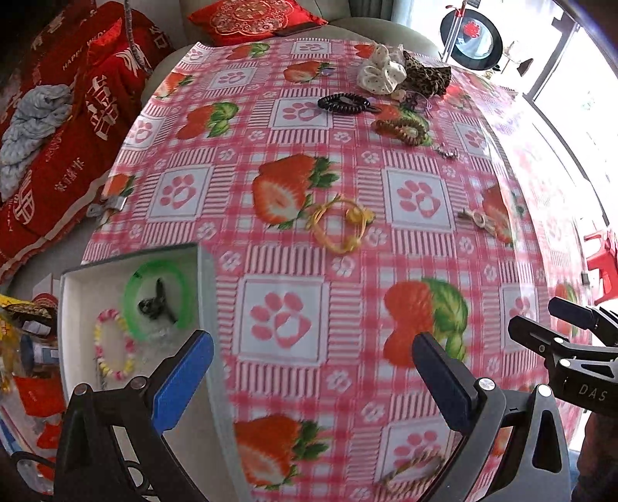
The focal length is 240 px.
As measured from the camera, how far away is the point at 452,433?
152 mm

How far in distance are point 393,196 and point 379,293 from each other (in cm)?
9.8

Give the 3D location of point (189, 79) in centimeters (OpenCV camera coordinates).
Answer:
(-22.8, -34.5, 30.0)

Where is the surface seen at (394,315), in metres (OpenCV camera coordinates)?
(0.069, 0.042, 0.186)

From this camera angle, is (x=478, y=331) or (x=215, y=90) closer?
(x=478, y=331)

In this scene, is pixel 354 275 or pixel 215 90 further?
pixel 215 90

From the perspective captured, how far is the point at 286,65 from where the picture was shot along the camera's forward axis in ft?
0.98

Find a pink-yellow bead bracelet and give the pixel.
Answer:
(112,347)

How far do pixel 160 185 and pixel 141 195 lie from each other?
3.0cm

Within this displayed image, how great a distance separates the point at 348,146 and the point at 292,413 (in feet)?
0.87

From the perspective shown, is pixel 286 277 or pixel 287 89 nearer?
pixel 286 277

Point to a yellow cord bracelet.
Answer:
[340, 224]

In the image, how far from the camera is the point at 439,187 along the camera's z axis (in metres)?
0.22

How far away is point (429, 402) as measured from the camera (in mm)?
164

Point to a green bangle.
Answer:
(133, 304)

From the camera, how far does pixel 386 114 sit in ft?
0.84

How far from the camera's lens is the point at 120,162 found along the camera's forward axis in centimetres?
23.7

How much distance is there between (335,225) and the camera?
0.21 meters

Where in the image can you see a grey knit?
(30, 119)

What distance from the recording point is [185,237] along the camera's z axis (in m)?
0.21

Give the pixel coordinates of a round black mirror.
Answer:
(471,34)

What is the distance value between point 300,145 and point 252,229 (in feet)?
0.36

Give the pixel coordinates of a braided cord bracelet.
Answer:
[409, 465]
